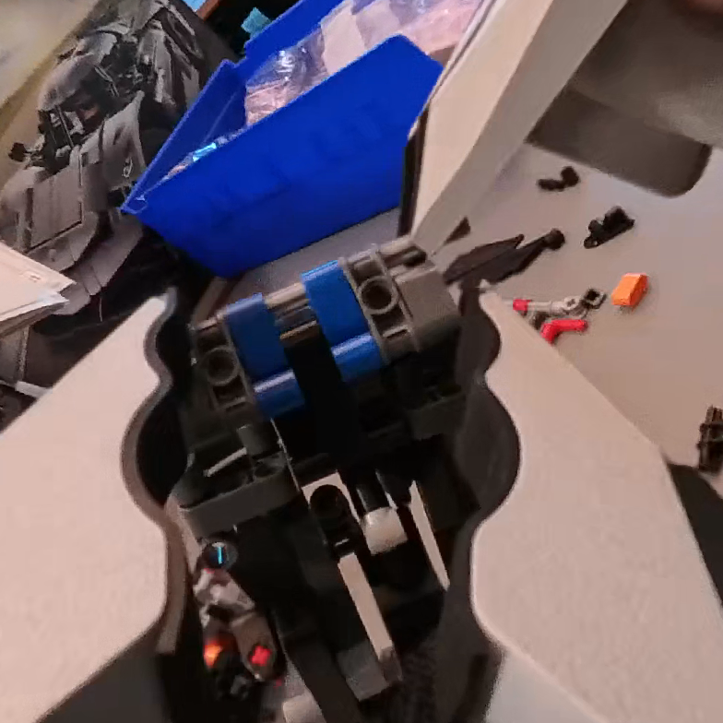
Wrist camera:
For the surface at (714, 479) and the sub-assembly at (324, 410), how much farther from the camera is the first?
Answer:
10.6 cm.
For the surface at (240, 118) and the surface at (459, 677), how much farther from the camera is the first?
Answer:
60.8 cm.
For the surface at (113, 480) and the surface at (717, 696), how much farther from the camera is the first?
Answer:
2.1 cm.
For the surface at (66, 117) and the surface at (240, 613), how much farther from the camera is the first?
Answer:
28.0 cm.
